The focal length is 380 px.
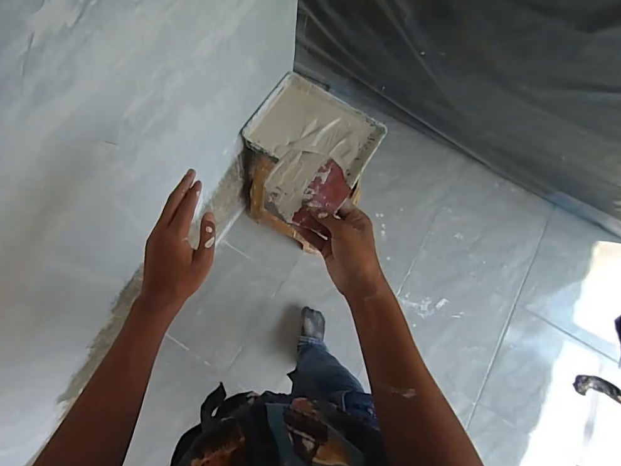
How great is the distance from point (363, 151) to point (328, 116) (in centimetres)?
15.2

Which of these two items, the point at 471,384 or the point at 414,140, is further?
the point at 414,140

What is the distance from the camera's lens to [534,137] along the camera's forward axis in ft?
4.27

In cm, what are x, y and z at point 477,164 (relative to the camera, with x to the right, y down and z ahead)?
(68.1, -29.2, 160.5)

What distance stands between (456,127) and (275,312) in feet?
3.22

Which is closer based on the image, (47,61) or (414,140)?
(47,61)

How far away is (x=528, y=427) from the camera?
1.38 metres

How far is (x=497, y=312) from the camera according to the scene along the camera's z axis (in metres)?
1.48

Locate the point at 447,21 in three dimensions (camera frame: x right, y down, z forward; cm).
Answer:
(36.7, -57.8, 101.8)

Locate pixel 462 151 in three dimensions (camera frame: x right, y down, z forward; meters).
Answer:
(0.626, -0.347, 1.614)

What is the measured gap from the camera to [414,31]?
43.73 inches

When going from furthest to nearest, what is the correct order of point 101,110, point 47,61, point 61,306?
point 61,306 → point 101,110 → point 47,61

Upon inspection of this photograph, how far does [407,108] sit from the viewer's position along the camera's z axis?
1.52 metres

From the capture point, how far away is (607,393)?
4.597ft

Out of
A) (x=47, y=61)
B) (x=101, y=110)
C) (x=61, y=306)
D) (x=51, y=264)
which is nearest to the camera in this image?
(x=47, y=61)

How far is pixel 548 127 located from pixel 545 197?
0.43 meters

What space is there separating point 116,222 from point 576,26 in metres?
1.09

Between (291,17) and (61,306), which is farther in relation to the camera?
(291,17)

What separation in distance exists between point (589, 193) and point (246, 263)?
1278 millimetres

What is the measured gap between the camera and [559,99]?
1.11 metres

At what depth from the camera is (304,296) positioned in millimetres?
1446

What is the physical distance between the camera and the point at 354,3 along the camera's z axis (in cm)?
113.0

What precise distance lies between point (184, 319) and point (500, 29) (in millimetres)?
1322
